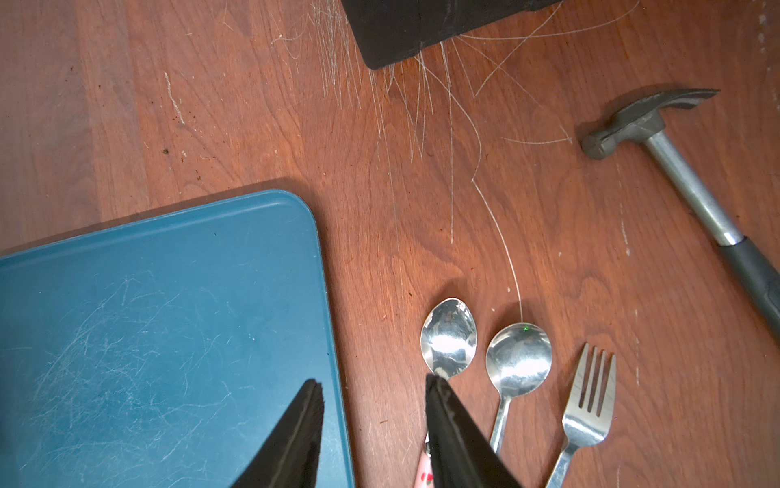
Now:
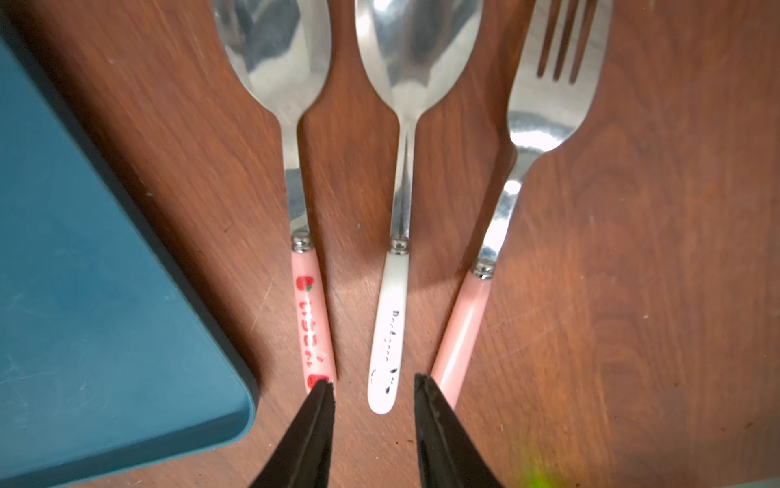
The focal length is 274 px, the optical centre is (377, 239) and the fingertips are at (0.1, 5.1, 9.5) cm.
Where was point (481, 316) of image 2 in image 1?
out of view
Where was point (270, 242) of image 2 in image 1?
[406, 439]
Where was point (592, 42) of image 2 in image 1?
[607, 396]
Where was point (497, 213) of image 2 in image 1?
[556, 471]
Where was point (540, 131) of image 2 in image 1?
[582, 427]
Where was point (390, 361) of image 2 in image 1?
out of view
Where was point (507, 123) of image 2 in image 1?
[562, 418]
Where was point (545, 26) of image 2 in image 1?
[582, 382]
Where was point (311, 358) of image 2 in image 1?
out of view
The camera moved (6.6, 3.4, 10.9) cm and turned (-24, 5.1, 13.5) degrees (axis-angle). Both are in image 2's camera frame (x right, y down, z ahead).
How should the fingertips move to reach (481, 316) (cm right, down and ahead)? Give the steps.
Same point in image 1: out of view, so can't triangulate
Depth ≈ 11.5 cm
Right of the camera ≈ 4.4 cm
Down from the camera ≈ 3.0 cm
Offset = (right, down, depth) − fingertips = (4.4, 3.0, 11.5) − (0.1, 5.1, 9.5) = (4.3, -2.1, 2.0) cm
If I closed now, would that point be between the fingertips? no
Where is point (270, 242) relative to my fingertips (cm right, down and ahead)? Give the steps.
Same point in image 1: (406, 439)
Lens distortion: small
With the camera's turn undone = (406, 439) rotated by (24, -5.1, -13.5) degrees = (404, 291)
Parallax in x = 404 − 270 = 134 px
Pixels from centre = 404 − 377 = 27 px
Depth = (focal length × move right − pixels from centre × move ahead) / parallax = (274 × 6.6 − 27 × 10.9) / 134 = (1808.4 − 294.3) / 134 = 1514.1 / 134 = 11.3 cm
Right of the camera = (x − centre x) × depth / focal length = (270 − 377) × 11.3 / 274 = -4.4 cm
Down from the camera = (y − centre y) × depth / focal length = (242 − 239) × 11.3 / 274 = 0.1 cm
Offset = (right, down, depth) − fingertips = (-4.4, 0.1, 11.3) − (0.1, 5.1, 9.5) = (-4.5, -5.0, 1.8) cm
If I closed now, would that point be between the fingertips? no
